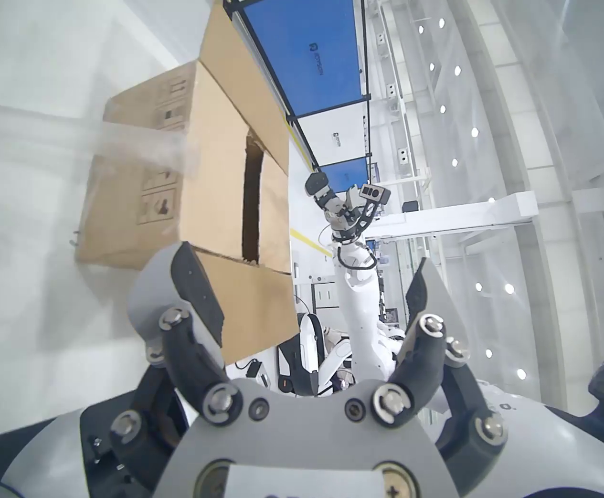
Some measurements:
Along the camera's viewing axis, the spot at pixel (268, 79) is 2.57 m out.
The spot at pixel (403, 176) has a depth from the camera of 6.02 m.
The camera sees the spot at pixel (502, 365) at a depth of 4.75 m.
